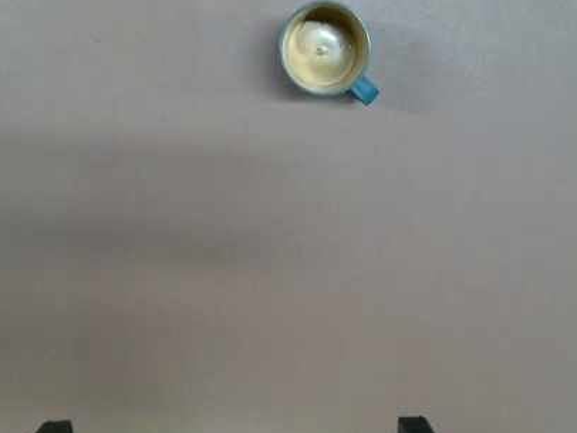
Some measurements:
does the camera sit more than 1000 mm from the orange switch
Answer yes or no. can't see any orange switch
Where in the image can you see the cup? (324, 48)
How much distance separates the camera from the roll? can't see any roll
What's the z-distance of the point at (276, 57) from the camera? approx. 587 mm
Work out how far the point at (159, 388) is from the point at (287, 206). approx. 293 mm
